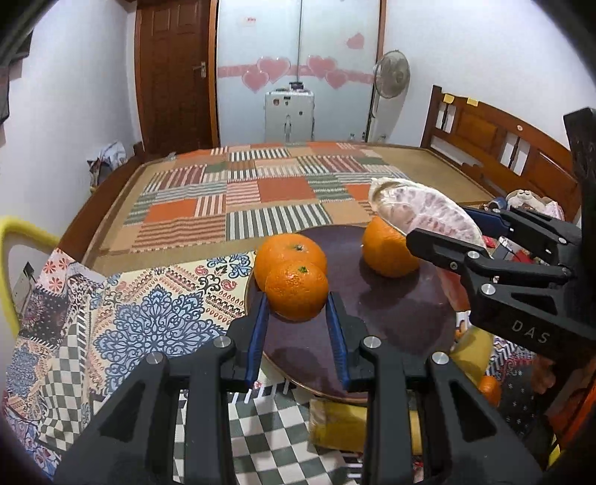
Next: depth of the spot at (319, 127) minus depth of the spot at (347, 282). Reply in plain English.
171.9 centimeters farther.

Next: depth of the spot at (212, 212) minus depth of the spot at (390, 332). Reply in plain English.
46.5 centimeters farther.

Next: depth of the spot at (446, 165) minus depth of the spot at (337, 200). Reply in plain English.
49.1 centimeters farther.

